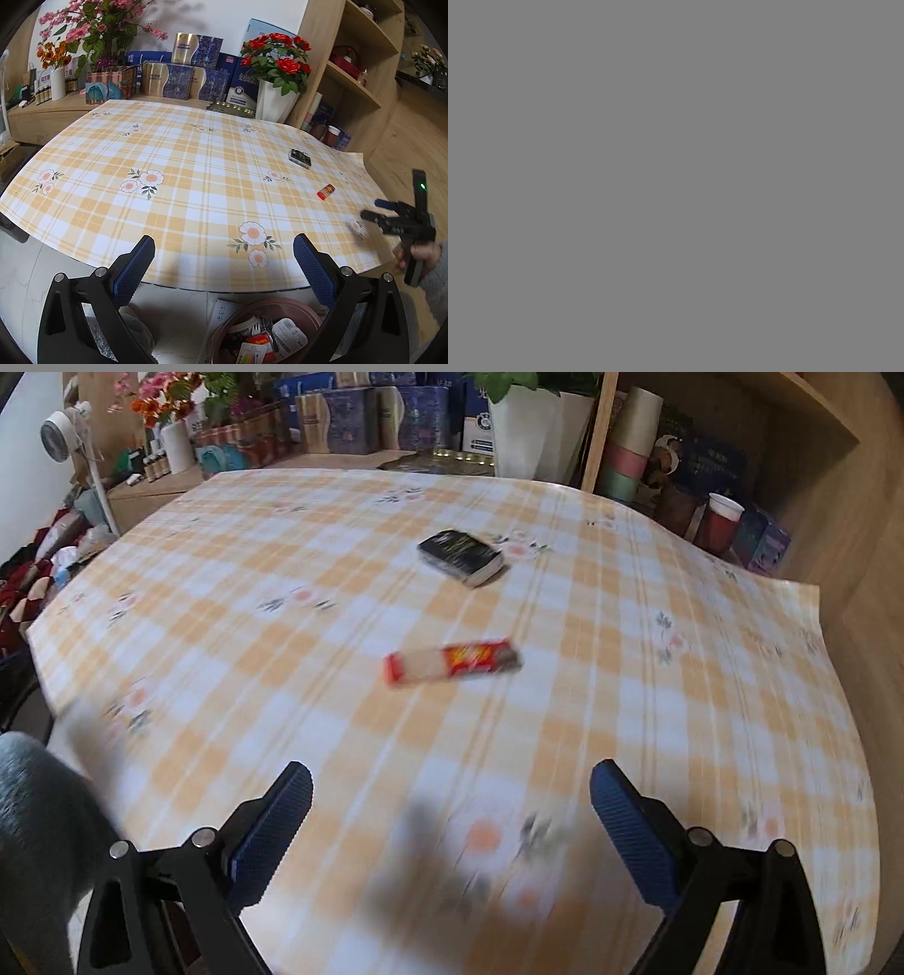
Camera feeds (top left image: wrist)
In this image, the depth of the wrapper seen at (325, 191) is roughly 35.4 centimetres.
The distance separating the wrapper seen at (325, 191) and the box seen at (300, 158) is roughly 11.3 centimetres.
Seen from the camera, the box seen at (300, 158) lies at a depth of 41.8 centimetres.
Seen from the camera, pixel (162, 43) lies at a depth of 66.4 centimetres.
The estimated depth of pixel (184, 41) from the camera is 54.4 centimetres.
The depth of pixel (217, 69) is 69.6 centimetres.
